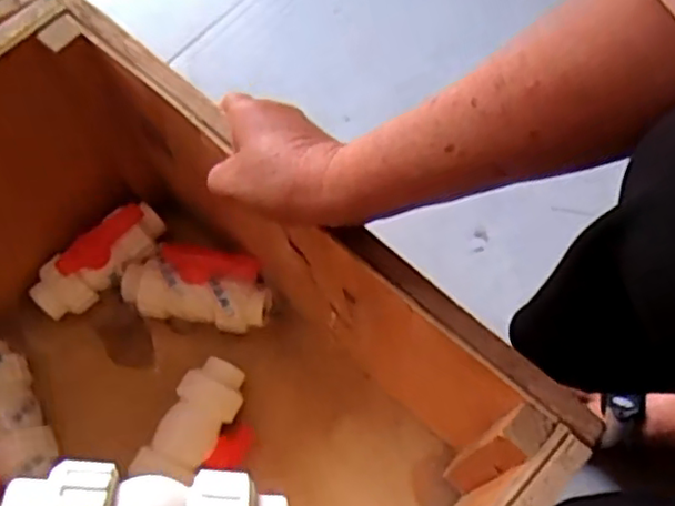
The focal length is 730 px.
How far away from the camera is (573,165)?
12.63 inches

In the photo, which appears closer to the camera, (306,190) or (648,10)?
(648,10)

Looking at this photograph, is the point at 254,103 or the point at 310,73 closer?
the point at 254,103

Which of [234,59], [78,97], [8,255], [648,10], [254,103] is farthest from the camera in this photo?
[234,59]

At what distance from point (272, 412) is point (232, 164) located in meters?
0.28

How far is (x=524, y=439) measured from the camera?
367mm

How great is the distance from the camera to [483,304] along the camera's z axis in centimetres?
66.6

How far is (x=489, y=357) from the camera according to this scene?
383mm

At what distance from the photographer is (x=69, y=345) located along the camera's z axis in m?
0.65

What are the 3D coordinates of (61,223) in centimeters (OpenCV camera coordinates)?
(-24.5, -2.6, 65.9)

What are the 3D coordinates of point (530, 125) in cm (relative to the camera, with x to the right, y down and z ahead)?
(8.1, -5.3, 30.1)

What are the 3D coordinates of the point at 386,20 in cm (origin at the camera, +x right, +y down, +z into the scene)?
(5.9, -27.2, 84.5)

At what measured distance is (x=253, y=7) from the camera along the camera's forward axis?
2.665 ft

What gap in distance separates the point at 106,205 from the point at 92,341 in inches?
4.86

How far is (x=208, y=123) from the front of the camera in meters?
0.45

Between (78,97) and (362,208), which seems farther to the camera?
(78,97)

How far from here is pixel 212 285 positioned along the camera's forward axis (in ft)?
1.99

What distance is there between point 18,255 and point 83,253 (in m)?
0.07

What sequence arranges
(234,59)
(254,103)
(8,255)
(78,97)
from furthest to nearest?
(234,59) → (8,255) → (78,97) → (254,103)

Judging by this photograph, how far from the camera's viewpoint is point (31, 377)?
0.63 metres

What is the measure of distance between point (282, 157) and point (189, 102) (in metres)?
0.10

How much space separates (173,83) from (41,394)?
32.1 centimetres

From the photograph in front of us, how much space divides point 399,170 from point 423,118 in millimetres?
27
